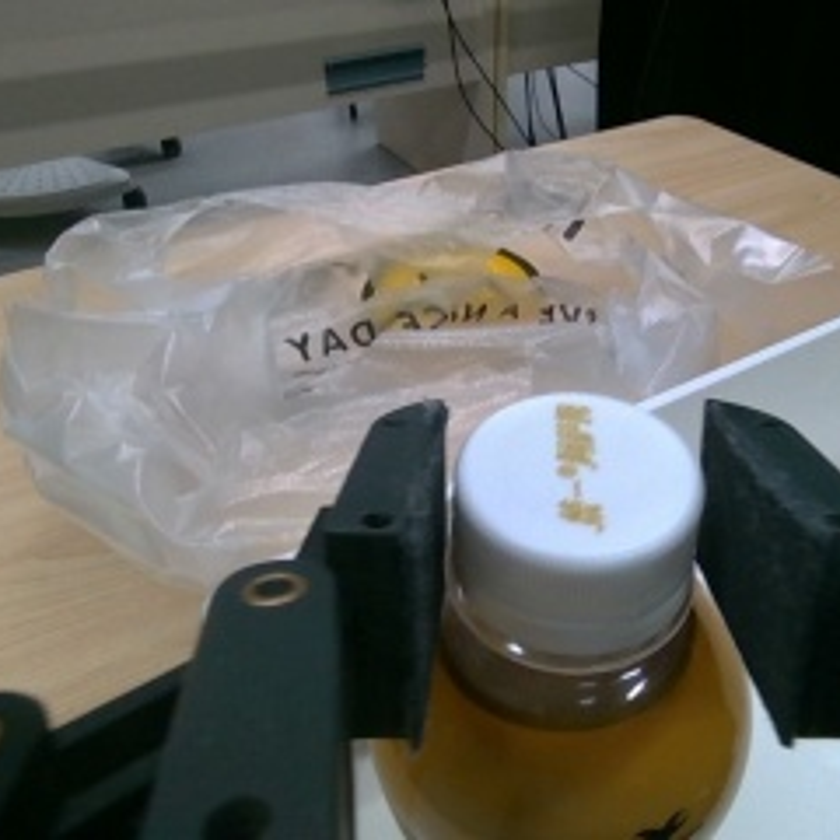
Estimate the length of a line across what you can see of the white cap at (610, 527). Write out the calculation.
Real span: about 2.5 cm
Edge pixels: (456, 511), (696, 537)
Apparent span = sqrt((696 - 456)^2 + (537 - 511)^2) = 241 px
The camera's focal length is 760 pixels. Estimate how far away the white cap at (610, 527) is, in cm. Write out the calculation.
Depth = focal length * real span / apparent span = 760 * 2.5 / 241 = 7.9 cm
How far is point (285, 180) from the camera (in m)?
1.963
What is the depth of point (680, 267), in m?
0.353
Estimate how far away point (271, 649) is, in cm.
6.0
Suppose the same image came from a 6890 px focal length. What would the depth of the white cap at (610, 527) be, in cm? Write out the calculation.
Depth = focal length * real span / apparent span = 6890 * 2.5 / 241 = 71.5 cm
